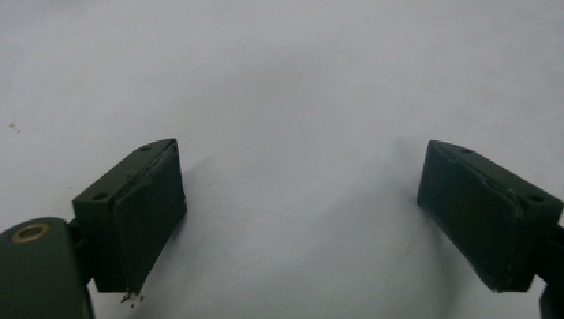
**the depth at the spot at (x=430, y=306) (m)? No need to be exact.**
0.09

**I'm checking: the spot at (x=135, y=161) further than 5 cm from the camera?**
Yes

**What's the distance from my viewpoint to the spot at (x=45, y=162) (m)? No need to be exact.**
0.11

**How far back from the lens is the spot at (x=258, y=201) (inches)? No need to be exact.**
4

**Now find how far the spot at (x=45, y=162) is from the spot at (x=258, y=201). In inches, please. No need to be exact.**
3

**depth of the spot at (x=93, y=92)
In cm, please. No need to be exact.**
12

